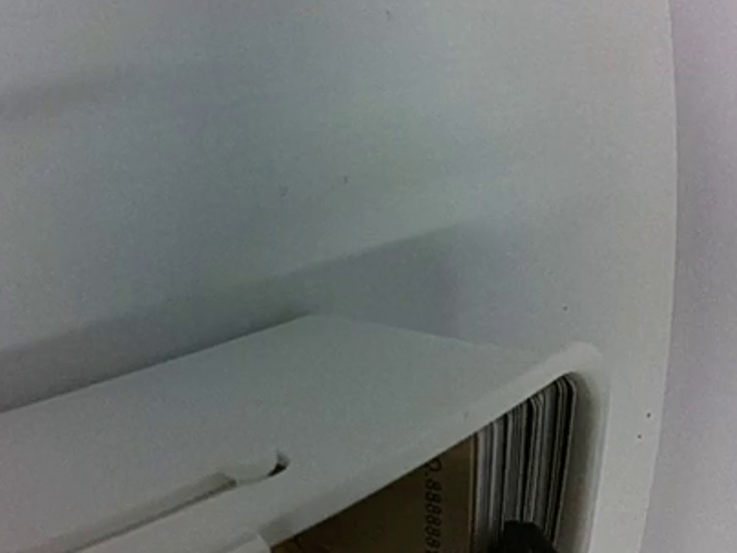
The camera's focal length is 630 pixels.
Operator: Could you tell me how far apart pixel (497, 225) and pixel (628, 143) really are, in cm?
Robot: About 9 centimetres
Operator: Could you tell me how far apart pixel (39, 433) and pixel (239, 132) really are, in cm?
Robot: About 6 centimetres
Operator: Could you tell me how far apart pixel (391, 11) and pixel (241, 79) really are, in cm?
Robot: About 4 centimetres
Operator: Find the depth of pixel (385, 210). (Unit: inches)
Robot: About 6 inches
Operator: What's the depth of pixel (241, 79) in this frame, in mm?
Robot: About 112 millimetres
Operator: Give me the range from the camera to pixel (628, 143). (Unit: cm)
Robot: About 22 centimetres
